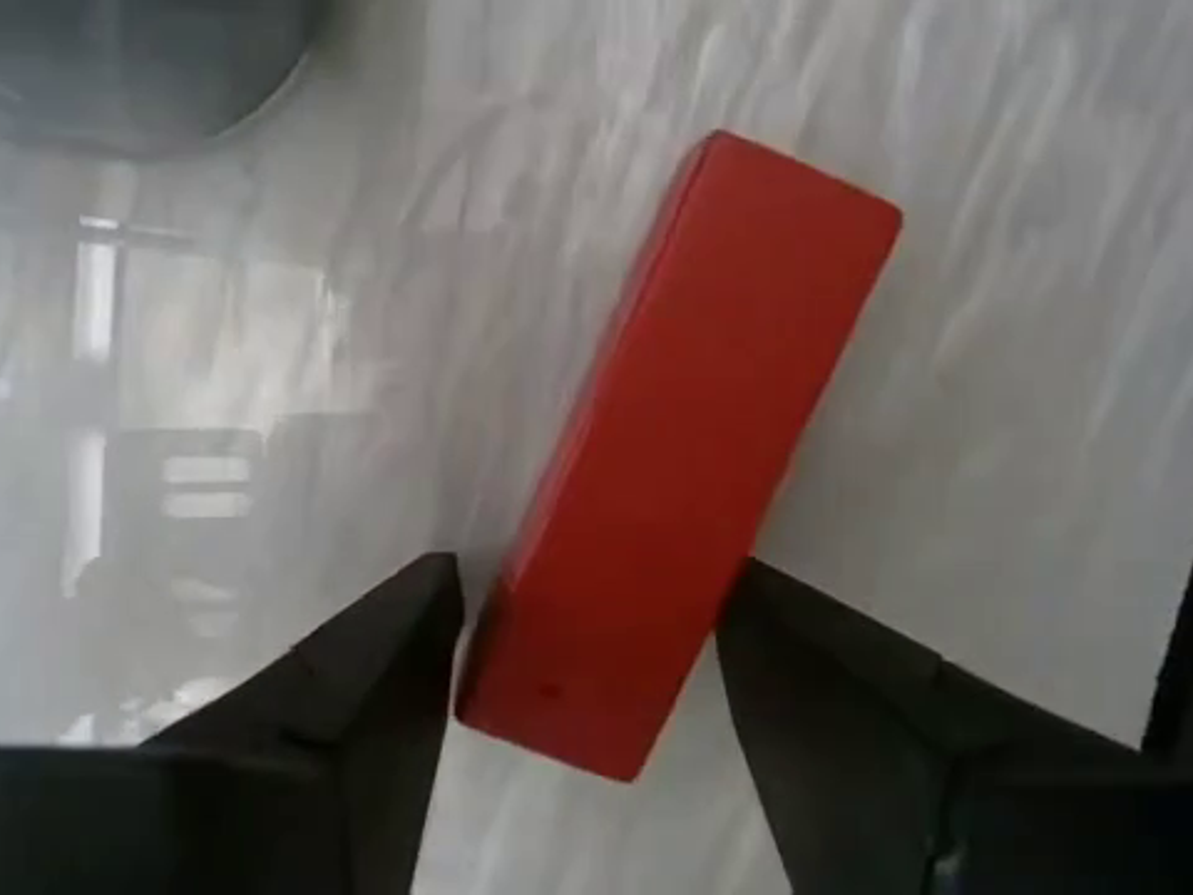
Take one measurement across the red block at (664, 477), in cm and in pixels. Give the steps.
True span ≈ 7.5 cm
Edge pixels: (540, 755), (804, 165)
Span in pixels = sqrt((804 - 540)^2 + (755 - 165)^2) = 646 px
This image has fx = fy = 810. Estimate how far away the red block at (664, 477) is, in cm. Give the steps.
Distance from the camera = focal length * true span / span in pixels = 810 * 7.5 / 646 = 9.4 cm
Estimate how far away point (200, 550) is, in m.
0.108
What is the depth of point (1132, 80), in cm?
10.3
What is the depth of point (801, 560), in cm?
11.3
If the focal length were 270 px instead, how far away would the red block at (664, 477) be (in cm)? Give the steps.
Distance from the camera = focal length * true span / span in pixels = 270 * 7.5 / 646 = 3.1 cm
